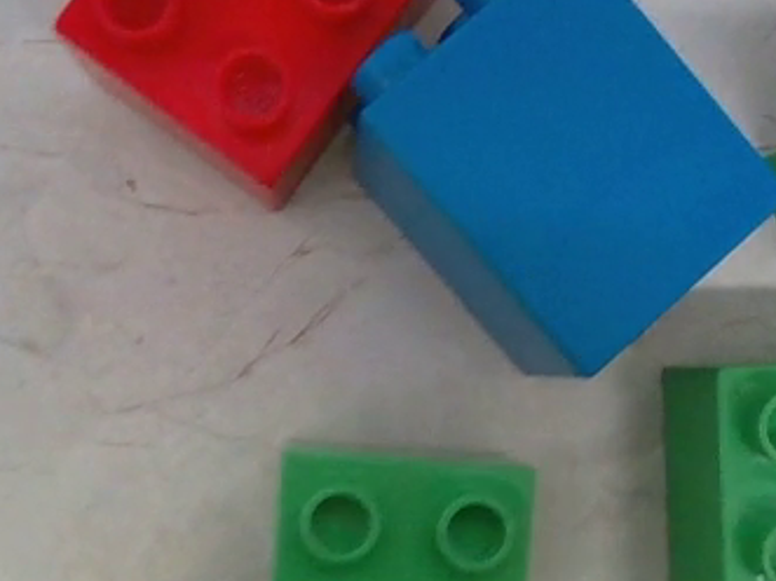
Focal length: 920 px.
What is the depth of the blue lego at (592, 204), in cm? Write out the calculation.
Physical size ≈ 3.8 cm
Edges: (447, 33), (675, 301)
Apparent size = √((675 - 447)² + (301 - 33)²) = 352 px
Depth = focal length × physical size / apparent size = 920 × 3.8 / 352 = 9.9 cm
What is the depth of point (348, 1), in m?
0.108
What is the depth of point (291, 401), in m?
0.129
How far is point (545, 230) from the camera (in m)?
0.101
